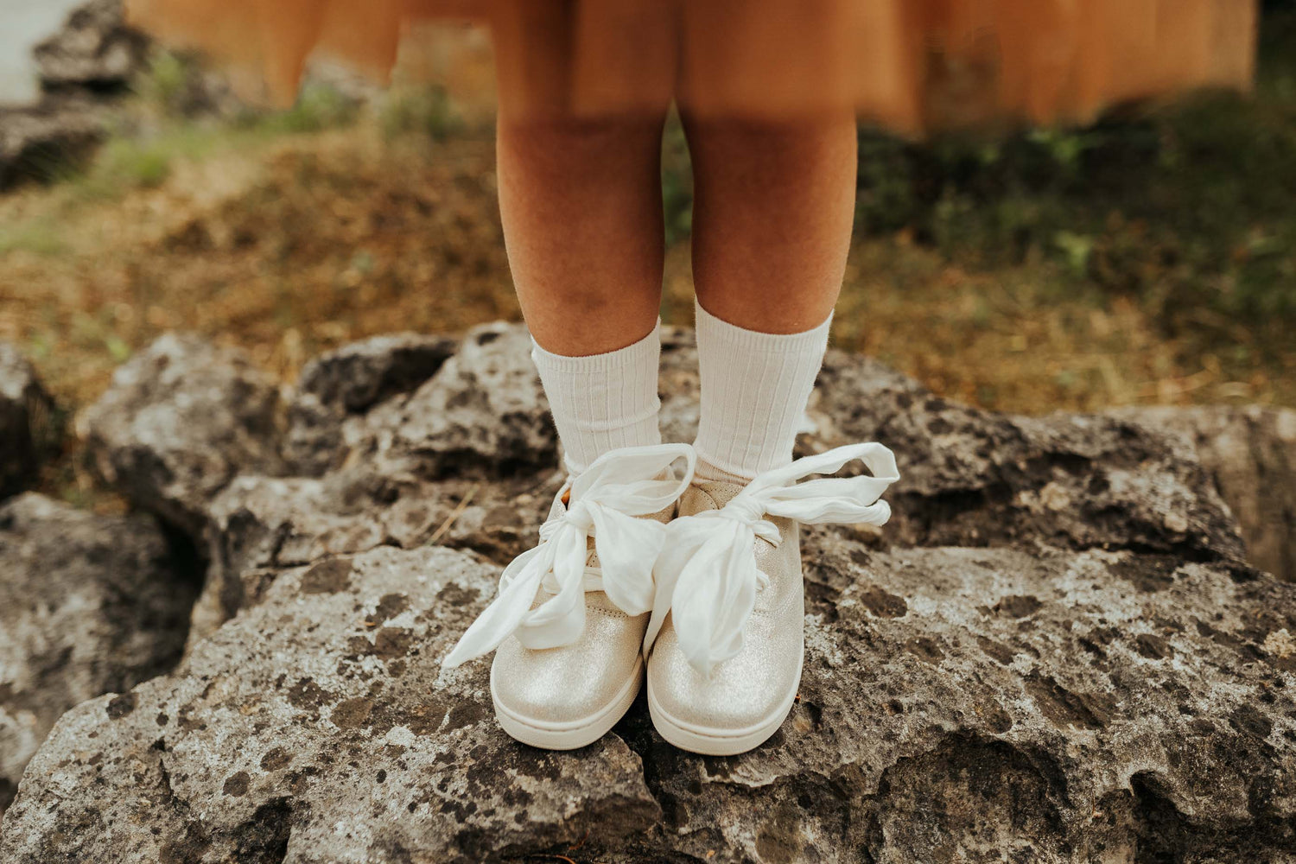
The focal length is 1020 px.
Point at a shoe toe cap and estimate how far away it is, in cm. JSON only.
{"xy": [568, 671], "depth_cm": 43.5}
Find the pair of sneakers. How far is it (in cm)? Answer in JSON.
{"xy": [666, 599], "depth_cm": 45.8}
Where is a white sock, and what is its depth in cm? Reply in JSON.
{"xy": [752, 396], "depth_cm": 46.3}
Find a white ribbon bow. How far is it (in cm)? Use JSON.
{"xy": [568, 553], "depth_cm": 45.0}
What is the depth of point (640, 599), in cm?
45.0
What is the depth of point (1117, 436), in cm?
65.2
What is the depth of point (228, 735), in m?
0.467
